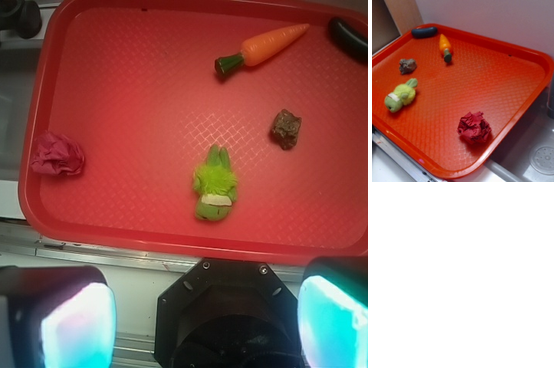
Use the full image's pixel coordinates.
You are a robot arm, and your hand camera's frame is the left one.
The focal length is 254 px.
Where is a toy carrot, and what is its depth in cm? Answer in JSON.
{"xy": [265, 45], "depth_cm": 27.4}
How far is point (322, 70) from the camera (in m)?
0.288
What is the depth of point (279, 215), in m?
0.279
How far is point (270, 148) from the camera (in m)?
0.284
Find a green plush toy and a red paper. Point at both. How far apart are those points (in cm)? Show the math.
Green plush toy: at (215, 184), depth ≈ 26.5 cm
Red paper: at (56, 153), depth ≈ 25.7 cm
Offset in the image plane ≈ 16.7 cm
Depth offset = 26.5 - 25.7 = 0.8 cm
Distance = √(offset in the image plane² + depth offset²) = √(16.7² + 0.8²) = 16.7 cm
